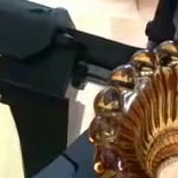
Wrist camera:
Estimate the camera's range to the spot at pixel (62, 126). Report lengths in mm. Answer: The spot at pixel (62, 126) sits about 131 mm away.
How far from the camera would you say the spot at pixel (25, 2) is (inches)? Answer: Approximately 5.2 in.
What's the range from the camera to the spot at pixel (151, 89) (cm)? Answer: Approximately 7.4 cm.
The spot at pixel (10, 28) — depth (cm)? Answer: About 12.5 cm.
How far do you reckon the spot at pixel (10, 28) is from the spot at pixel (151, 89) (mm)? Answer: It comes to 67 mm.
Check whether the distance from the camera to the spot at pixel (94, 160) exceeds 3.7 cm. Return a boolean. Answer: True
